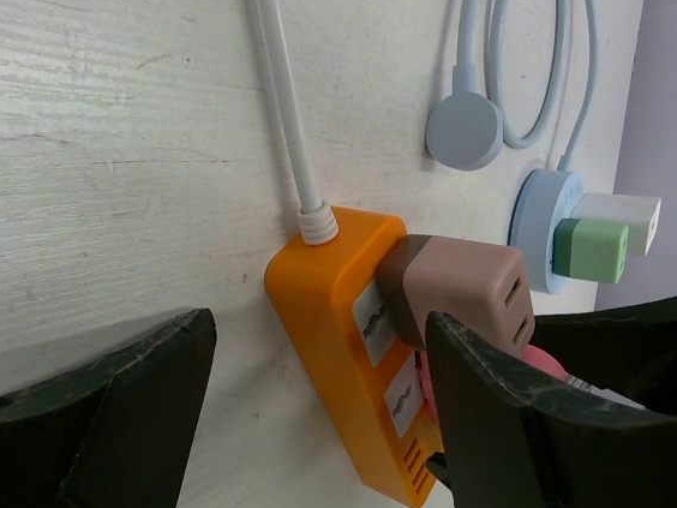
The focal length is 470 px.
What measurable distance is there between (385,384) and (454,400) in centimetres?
7.8

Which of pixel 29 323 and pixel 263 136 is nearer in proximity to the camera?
pixel 29 323

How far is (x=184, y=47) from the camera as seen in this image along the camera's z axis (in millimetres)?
131

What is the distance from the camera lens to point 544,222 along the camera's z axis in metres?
0.345

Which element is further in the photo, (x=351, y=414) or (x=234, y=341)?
(x=351, y=414)

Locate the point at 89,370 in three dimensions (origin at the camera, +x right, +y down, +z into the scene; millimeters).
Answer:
(-50, 23, 93)

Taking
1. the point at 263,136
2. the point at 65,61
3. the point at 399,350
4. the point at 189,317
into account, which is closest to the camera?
the point at 65,61

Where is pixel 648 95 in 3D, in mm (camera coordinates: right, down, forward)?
(431, -220, 659)

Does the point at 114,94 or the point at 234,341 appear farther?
the point at 234,341

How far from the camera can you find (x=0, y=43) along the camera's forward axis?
3.89 inches

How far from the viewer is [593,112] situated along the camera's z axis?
506mm

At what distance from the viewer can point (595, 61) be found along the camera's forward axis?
39.9 centimetres

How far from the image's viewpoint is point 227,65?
143 millimetres

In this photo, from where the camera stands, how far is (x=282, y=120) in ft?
0.524

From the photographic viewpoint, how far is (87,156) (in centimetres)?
11.6

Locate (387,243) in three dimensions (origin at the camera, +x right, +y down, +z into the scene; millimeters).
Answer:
(18, -4, 171)

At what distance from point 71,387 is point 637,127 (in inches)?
30.78

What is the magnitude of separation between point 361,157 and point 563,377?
4.60 inches

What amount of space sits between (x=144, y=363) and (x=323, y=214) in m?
0.085

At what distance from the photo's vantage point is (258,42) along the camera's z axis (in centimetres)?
15.1

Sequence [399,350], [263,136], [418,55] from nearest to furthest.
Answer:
[263,136], [399,350], [418,55]

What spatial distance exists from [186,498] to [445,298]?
11.1 cm

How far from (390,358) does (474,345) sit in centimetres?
8.1
